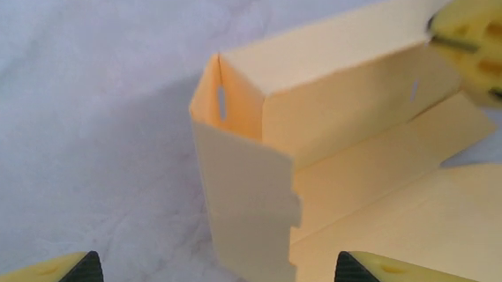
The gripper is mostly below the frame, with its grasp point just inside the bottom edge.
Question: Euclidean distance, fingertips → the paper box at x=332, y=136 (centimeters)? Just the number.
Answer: 15.4

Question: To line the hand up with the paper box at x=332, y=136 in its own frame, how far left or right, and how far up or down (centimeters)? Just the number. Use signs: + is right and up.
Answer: 7.5, -2.3

